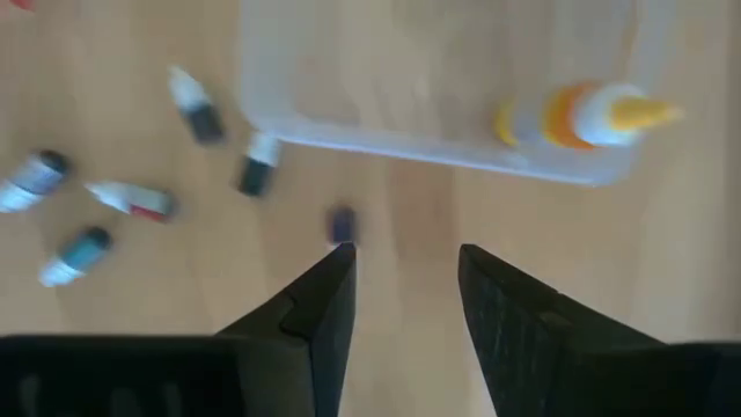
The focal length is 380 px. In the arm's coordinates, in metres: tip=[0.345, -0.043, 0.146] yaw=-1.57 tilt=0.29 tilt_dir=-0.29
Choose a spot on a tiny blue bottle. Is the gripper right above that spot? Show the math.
Tiny blue bottle: pixel (340, 224)
Spot straight below the gripper: (366, 216)
Error right in the picture ≈ -0.018 m
Error up in the picture ≈ -0.004 m
Picture right, in the arm's axes = (cos(yaw), sin(yaw)) = (cos(-1.57), sin(-1.57)) = (0.001, -1.000)
Picture up, in the arm's axes = (-sin(yaw), cos(yaw)) = (1.000, 0.001)
Move = error right × picture right + error up × picture up = -0.018 × (0.001, -1.000) + (-0.004) × (1.000, 0.001) = (-0.004, 0.018) m
Goal = tip + move = (0.345, -0.043) + (-0.004, 0.018) = (0.341, -0.025) m
Distance to move = √((-0.004)² + 0.018²) = 0.018 m
Lined up (within 0.02 m)? 0.018 < 0.02, so yes
